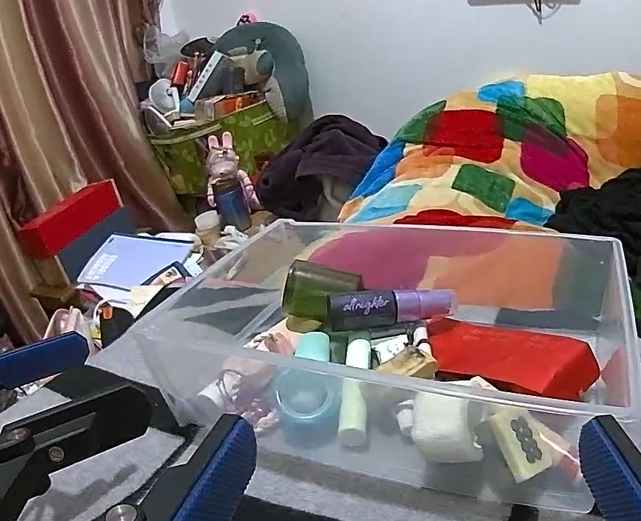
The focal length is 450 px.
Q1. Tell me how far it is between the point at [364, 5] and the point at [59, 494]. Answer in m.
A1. around 1.889 meters

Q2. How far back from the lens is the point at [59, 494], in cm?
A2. around 23.3 centimeters

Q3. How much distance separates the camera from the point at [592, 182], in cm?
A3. around 73.2 centimeters

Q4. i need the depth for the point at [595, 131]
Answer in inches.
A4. around 28.7 inches

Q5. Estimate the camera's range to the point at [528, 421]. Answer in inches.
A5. around 5.8 inches

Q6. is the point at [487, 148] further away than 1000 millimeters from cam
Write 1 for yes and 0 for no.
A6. 0

